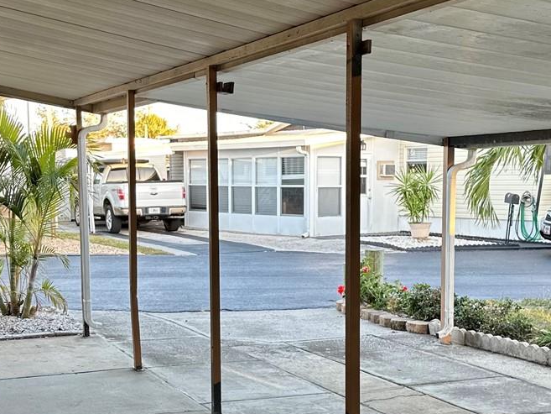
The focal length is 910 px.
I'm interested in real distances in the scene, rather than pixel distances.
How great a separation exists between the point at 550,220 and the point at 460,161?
8.98 meters

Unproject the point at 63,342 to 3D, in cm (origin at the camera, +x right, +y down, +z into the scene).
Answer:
(-208, 132, 878)

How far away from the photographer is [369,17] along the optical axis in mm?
4127

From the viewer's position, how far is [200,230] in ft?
81.6

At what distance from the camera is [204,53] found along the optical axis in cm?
570

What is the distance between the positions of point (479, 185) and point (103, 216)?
54.7 ft

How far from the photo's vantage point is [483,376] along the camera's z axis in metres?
7.42

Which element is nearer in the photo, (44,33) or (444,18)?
(444,18)

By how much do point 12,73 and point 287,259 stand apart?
9988mm

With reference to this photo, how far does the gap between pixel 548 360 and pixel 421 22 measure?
467 centimetres

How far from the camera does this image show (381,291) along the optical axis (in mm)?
10883

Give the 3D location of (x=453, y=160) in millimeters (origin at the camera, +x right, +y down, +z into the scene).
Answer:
(1759, -446, 9070)

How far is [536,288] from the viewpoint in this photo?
12693 mm

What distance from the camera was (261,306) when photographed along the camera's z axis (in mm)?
11502

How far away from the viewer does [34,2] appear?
4.78m

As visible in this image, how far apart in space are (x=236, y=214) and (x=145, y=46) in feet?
58.5

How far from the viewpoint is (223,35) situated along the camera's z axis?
511 centimetres

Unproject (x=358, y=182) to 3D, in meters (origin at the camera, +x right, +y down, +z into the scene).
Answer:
(0.41, -0.12, 4.55)

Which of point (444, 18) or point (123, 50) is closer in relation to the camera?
point (444, 18)

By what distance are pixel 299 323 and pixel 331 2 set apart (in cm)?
640
